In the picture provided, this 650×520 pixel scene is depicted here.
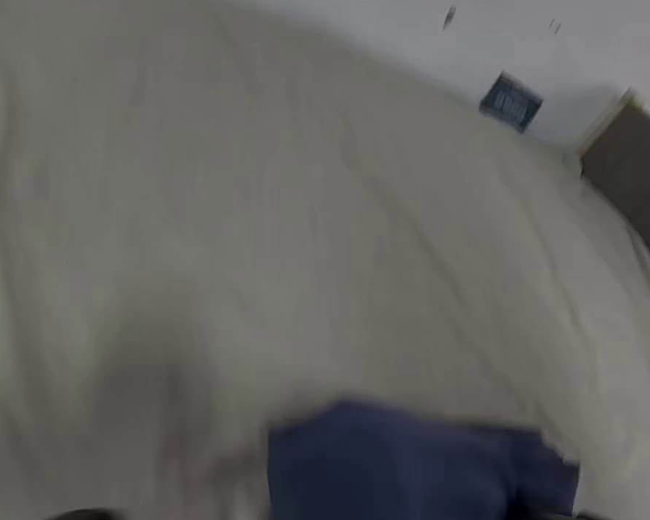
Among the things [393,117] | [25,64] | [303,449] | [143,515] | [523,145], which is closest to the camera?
[143,515]

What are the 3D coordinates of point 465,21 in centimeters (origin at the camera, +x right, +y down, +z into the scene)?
(36.6, -64.6, 97.2)

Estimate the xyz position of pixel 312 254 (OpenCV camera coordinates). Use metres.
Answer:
(-0.009, -0.004, 0.307)

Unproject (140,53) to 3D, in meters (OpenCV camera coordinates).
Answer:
(-0.213, -0.248, 0.427)

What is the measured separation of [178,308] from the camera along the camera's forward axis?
22.4cm

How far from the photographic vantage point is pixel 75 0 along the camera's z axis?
49.9cm

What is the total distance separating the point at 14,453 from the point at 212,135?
298 mm

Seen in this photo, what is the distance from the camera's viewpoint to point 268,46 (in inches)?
24.76

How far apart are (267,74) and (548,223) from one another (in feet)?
1.569

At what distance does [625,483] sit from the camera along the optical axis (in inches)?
11.90

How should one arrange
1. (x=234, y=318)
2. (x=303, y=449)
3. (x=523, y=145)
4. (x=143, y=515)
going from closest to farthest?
(x=143, y=515) → (x=303, y=449) → (x=234, y=318) → (x=523, y=145)

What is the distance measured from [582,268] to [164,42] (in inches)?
26.23

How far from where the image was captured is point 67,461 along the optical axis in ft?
0.467

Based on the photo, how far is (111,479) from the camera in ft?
0.481

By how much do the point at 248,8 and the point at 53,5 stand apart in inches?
17.52

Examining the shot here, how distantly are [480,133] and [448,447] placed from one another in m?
0.756

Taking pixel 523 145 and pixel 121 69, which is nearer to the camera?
pixel 121 69

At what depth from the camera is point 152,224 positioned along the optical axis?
257 millimetres

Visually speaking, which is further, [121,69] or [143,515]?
[121,69]

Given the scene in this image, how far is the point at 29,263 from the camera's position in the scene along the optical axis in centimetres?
19.7

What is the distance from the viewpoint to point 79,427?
0.508ft

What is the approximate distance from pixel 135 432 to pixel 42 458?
1.79 inches

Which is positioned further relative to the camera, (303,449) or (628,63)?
(628,63)
